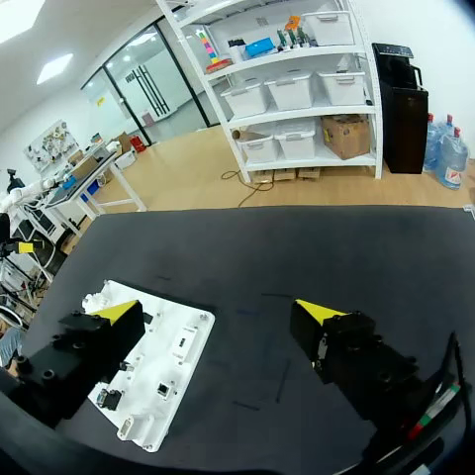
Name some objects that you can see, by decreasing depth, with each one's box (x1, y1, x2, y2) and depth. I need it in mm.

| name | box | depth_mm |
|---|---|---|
| cardboard box | [117, 133, 133, 153] | 3337 |
| cardboard box | [250, 170, 274, 184] | 1678 |
| cardboard box | [72, 156, 98, 181] | 1602 |
| cardboard box | [274, 168, 296, 182] | 1579 |
| white plastic bin | [237, 124, 281, 163] | 1482 |
| cardboard box | [298, 167, 321, 179] | 1436 |
| white plastic bin | [275, 119, 316, 160] | 1314 |
| white plastic bin | [221, 78, 269, 118] | 1224 |
| cardboard box | [322, 115, 370, 159] | 1114 |
| white storage shelf | [228, 97, 376, 129] | 1054 |
| white plastic bin | [265, 69, 313, 111] | 1042 |
| white plastic bin | [319, 71, 365, 106] | 880 |
| white plastic panel | [83, 281, 215, 452] | 240 |

